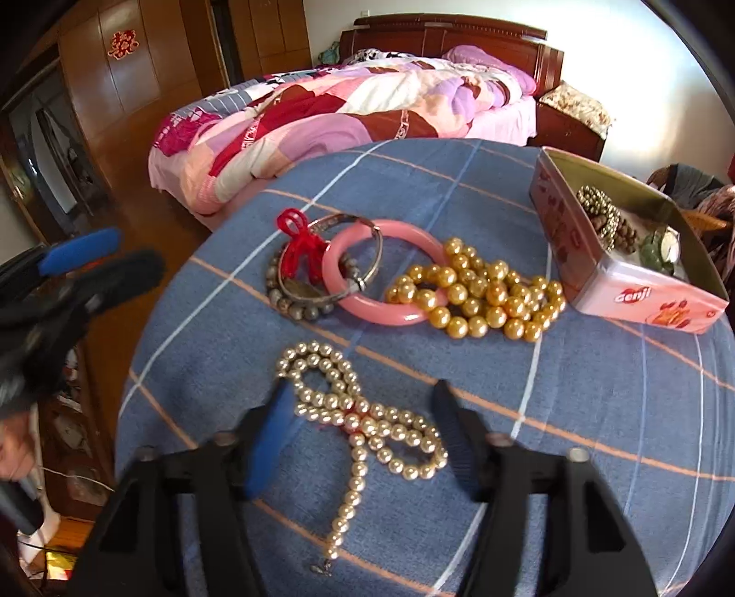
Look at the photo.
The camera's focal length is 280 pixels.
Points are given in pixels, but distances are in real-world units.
Point (165, 417) is how far from point (411, 273)? No need to be exact. Write numbers in words.
Answer:
Six inches.
Point (166, 216) is how far from point (292, 241)? No need to be exact. Write numbers in words.
Answer:
Seventy inches.
Point (388, 219) is how far from point (266, 359)? No need to be exact. Write numbers in words.
Answer:
Five inches.
hey which is further back, point (266, 359) or point (166, 216)
Answer:
Point (166, 216).
How much distance separates the camera from point (411, 273)? No need to be exact. Write numbers in words.
Answer:
Six inches.
What depth does the camera see point (165, 417) at? No need to be exact. Write numbers in words.
Answer:
Five inches.
How far into the scene is point (538, 127), counting from the camera? No need to be exact. Write numbers in words.
Answer:
Fifty-three inches.
Where along the depth axis is point (388, 219), counting from the camera? No need to be exact. Write numbers in words.
Answer:
Seven inches.
